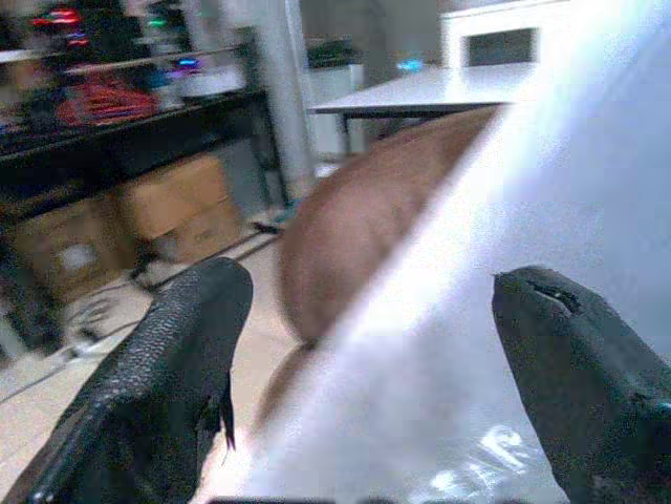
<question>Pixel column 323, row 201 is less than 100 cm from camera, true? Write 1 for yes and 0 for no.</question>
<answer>1</answer>
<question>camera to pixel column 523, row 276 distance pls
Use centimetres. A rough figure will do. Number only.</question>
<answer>9</answer>
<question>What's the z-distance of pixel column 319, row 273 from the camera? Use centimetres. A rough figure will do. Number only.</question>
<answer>72</answer>
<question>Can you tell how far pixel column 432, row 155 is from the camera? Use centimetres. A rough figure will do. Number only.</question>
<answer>77</answer>
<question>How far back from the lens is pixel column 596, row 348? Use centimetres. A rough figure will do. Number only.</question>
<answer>7</answer>
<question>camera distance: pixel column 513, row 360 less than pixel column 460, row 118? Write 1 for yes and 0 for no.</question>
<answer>1</answer>
